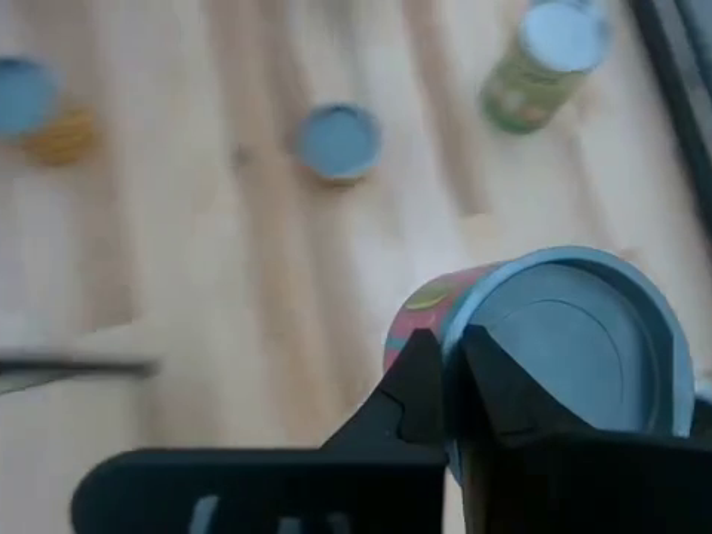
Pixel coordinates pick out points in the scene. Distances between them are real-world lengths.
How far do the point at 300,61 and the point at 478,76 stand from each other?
163 mm

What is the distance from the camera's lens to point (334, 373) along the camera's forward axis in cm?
38.2

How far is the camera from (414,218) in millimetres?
409

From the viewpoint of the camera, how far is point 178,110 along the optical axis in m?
0.423

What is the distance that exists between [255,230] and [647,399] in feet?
1.084

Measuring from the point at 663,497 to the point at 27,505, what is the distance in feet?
1.449

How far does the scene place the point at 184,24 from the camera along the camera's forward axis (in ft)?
1.443

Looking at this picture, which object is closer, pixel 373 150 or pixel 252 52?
pixel 373 150

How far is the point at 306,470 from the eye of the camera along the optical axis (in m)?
0.035

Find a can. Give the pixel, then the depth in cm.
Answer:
(558,341), 11.8 cm

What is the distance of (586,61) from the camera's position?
1.091ft

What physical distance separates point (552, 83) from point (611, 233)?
14.6 centimetres

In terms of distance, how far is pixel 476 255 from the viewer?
15.89 inches

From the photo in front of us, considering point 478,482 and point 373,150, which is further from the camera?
point 373,150

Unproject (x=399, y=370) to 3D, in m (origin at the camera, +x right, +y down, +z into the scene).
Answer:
(0.008, 0.018, 0.083)

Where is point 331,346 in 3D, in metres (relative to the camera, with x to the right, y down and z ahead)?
(-0.019, 0.063, 0.386)

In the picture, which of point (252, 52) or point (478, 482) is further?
point (252, 52)

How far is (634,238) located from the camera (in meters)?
0.410
